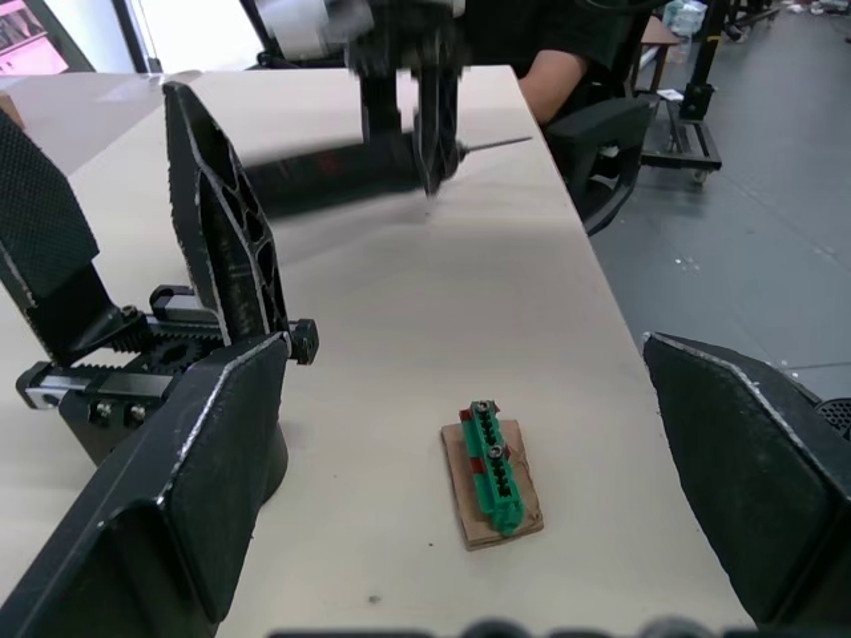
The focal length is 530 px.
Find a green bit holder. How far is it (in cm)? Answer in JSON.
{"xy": [500, 501], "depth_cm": 16.7}
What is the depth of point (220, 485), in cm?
6.9
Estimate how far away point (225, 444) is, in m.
0.071
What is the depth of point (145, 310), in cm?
27.5
